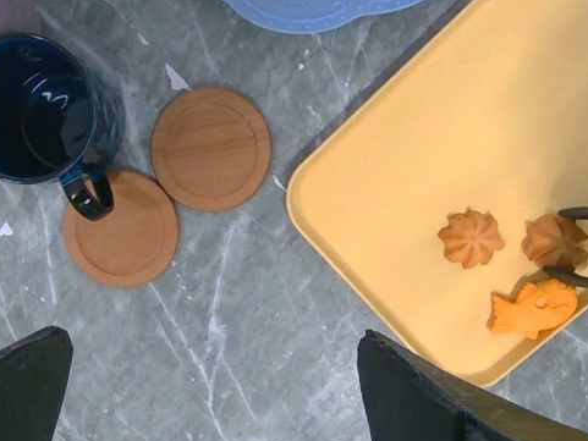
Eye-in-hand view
**Question:** If you number the objects in this photo along a horizontal line so that the fish near x=544, y=306 gets a larger number than the dark-blue mug near x=37, y=110, do you start counting from the right or left?
**Answer:** left

**Question:** Mirror the photo across its vertical centre line. From the dark-blue mug near x=37, y=110, which way is the fish near x=544, y=306 now, left or right?
**Answer:** left

**Question:** With y measured downward from the top of the image, whose center has the higher y number, the fish near x=544, y=306 or the dark-blue mug near x=37, y=110?
**Answer:** the fish

